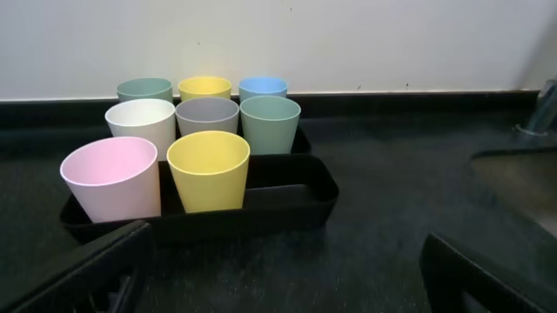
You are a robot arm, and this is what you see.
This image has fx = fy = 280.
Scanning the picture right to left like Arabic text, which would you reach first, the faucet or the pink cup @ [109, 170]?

the faucet

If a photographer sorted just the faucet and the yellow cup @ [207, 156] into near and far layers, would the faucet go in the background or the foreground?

the background

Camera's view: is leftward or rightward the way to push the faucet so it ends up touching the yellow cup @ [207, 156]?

leftward

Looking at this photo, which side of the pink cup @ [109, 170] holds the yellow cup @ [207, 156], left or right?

right

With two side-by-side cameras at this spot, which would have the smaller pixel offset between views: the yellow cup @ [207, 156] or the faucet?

the faucet

